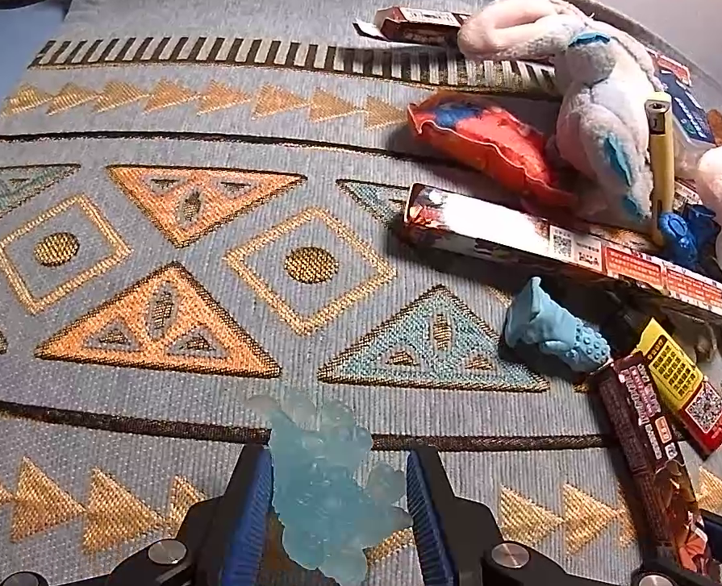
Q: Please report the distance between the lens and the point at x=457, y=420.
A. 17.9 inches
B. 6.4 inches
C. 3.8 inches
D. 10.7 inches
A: B.
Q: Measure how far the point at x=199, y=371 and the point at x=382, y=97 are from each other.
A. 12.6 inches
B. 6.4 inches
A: B.
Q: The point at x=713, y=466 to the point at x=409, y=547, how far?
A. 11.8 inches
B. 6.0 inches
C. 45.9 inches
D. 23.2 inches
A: B.
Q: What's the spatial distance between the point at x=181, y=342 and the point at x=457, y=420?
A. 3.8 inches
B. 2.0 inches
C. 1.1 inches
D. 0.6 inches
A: A.
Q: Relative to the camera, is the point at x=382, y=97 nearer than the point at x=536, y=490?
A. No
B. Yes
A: A.
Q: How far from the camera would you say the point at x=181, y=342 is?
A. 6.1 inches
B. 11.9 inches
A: A.
